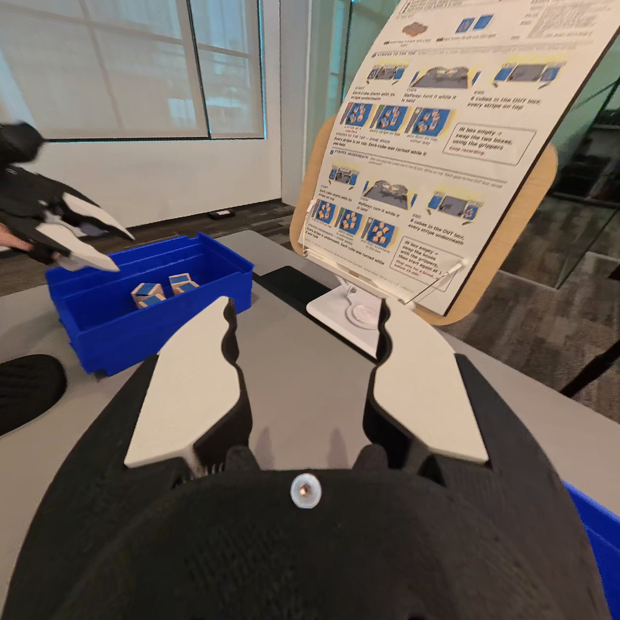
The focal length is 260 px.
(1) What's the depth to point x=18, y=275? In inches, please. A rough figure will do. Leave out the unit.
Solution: 73
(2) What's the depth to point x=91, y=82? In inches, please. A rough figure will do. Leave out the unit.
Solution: 79
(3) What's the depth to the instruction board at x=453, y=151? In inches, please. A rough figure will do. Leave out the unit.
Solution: 12
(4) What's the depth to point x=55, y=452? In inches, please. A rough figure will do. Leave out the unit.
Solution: 12
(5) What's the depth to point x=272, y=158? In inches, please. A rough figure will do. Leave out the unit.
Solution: 130
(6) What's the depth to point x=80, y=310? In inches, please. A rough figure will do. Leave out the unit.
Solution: 19
